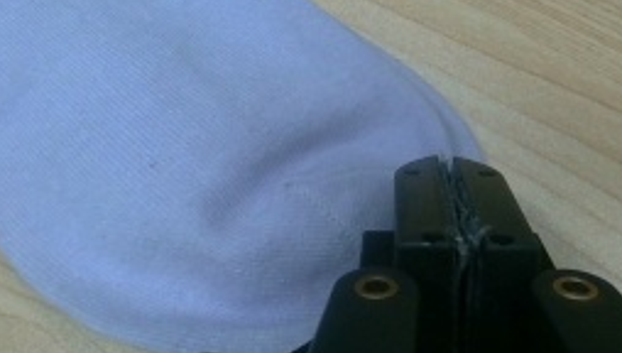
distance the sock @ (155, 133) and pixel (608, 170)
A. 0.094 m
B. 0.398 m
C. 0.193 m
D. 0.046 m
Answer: A
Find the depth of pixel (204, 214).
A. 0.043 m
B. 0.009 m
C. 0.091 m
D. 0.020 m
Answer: C
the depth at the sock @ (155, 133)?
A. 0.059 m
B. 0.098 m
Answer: B
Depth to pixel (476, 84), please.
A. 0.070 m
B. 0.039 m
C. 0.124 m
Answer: C
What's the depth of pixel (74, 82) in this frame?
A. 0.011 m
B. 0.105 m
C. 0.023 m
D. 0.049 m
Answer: B
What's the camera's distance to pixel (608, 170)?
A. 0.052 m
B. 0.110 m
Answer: B
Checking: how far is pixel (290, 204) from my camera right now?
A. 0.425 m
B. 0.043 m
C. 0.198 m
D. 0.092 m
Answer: D
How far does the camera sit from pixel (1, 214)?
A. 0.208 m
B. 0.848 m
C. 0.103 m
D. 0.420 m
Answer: C
